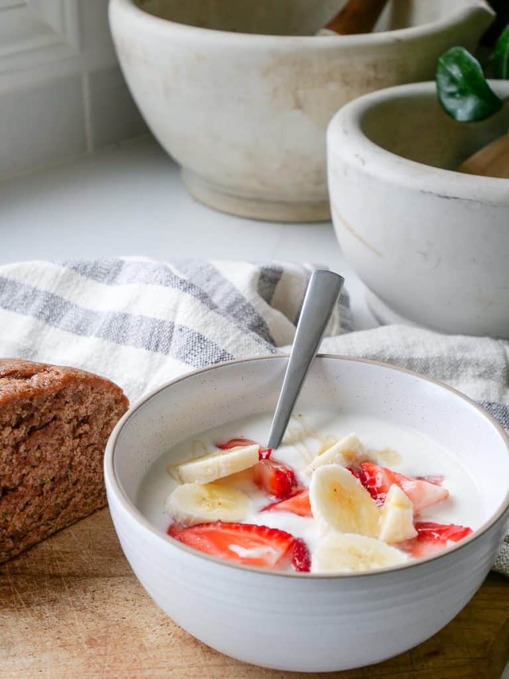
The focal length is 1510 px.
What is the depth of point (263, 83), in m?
0.839
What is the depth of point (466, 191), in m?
0.698
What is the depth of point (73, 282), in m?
0.770
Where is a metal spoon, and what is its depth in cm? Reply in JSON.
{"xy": [305, 345], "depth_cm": 59.9}
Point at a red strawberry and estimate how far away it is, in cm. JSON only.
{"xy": [236, 542], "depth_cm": 51.9}
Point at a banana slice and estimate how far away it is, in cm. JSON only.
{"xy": [352, 554], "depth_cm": 50.8}
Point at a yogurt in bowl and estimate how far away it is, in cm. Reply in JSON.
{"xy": [312, 493], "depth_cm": 53.0}
